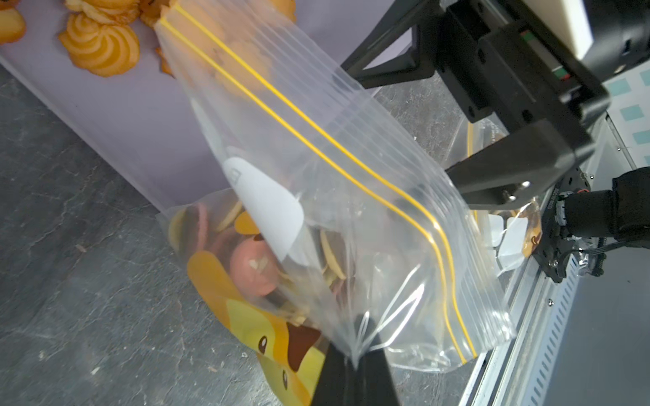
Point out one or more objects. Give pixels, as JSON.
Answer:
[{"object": "ziploc bag", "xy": [340, 193]}]

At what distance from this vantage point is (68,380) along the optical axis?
19.0 cm

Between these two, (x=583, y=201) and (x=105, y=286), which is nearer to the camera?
(x=105, y=286)

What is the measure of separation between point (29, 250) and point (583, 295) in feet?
2.06

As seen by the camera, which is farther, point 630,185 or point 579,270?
point 579,270

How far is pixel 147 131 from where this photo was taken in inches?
8.27

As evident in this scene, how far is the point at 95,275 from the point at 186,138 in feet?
0.33

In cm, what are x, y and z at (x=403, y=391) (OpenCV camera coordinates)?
(7.6, 16.6, 27.6)

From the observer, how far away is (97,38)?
190mm

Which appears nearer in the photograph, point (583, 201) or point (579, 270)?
point (583, 201)

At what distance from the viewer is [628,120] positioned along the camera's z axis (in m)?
0.51

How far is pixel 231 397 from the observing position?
0.22 m

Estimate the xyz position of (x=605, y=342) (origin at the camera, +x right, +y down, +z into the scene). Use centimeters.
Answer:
(44.6, 20.8, 42.4)

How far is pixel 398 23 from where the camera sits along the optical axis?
0.479 feet

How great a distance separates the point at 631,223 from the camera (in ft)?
1.03

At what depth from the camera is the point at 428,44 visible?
0.537 ft

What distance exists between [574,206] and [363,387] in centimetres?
47.0

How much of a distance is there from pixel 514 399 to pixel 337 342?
38.5 cm
